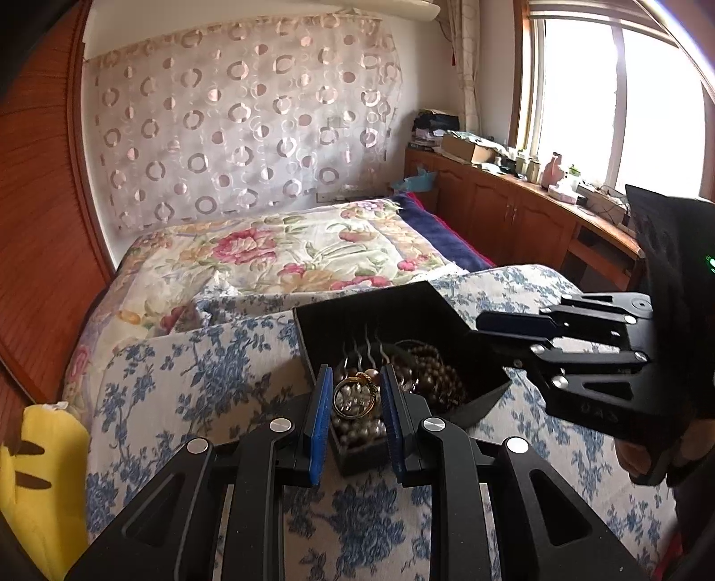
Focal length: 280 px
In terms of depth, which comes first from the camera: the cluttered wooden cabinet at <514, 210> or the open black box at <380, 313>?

the open black box

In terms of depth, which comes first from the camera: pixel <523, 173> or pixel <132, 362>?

pixel <132, 362>

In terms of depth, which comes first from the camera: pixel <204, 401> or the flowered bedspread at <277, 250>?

pixel <204, 401>

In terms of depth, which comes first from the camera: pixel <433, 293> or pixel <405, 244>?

pixel <433, 293>

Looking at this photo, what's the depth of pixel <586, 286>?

118.6 cm

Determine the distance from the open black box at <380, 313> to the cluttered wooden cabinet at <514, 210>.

142.9 cm

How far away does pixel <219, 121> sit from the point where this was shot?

135.8 cm

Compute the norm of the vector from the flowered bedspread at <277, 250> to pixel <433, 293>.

85.4 cm

